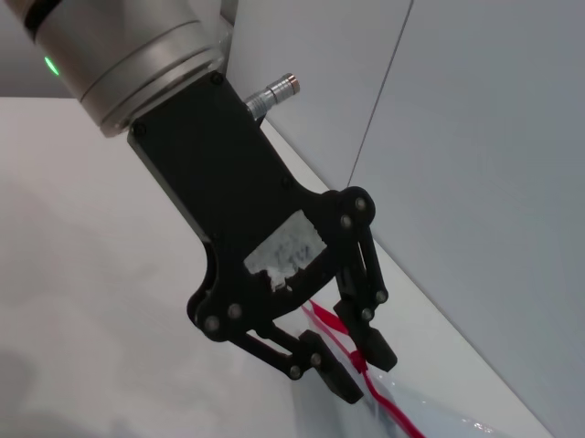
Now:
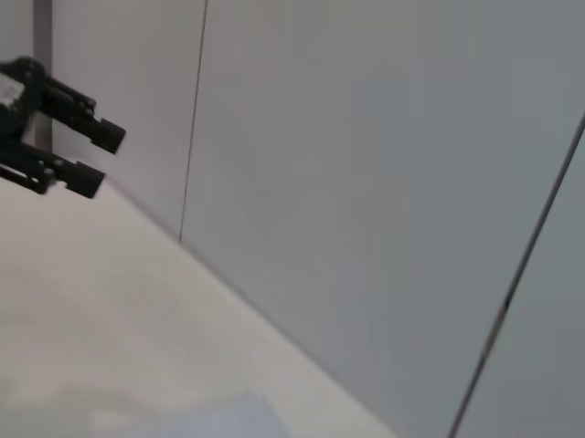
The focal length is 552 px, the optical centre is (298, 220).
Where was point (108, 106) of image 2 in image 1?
[294, 53]
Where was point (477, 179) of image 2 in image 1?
out of view
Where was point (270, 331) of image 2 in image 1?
[435, 316]
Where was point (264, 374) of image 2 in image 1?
[429, 361]
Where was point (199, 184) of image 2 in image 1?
[381, 148]
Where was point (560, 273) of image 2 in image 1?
out of view
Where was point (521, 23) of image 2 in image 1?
out of view
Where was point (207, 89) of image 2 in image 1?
[412, 47]
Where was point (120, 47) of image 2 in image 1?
out of view
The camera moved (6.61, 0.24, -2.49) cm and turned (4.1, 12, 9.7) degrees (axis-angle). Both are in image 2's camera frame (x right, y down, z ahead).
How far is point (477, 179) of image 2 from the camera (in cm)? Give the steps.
Match in image 1: out of view, so can't triangulate
Estimated depth ≈ 39.2 cm
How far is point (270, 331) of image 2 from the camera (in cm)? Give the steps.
Match in image 1: (435, 316)
Lens distortion: small
Without the rotation = (435, 316) rotated by (-4.1, -12, -9.7) degrees = (335, 339)
Shift in x = 335 - 270 = 65 px
Pixels from centre = 335 - 298 = 37 px
Depth = (focal length * move right - pixels from centre * move ahead) / shift = (552 * 6.61 - 37 * (-2.49)) / 65 = (3648.72 - (-92.13)) / 65 = 3740.85 / 65 = 57.6 cm
